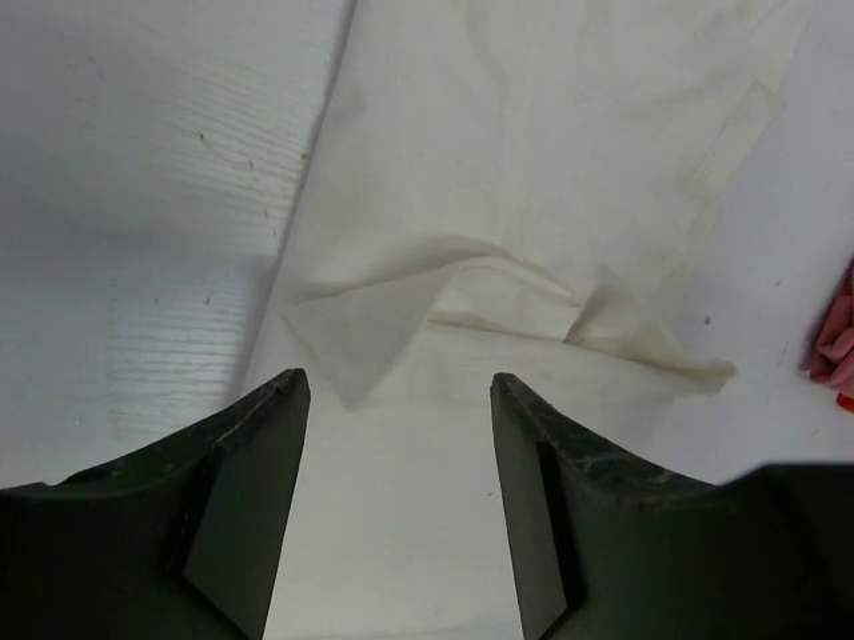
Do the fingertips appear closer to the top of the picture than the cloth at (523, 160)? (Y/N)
N.
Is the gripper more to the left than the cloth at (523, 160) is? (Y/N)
Y.
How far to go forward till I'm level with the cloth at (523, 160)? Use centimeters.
13.4 centimeters forward.
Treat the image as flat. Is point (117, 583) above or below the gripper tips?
Below.
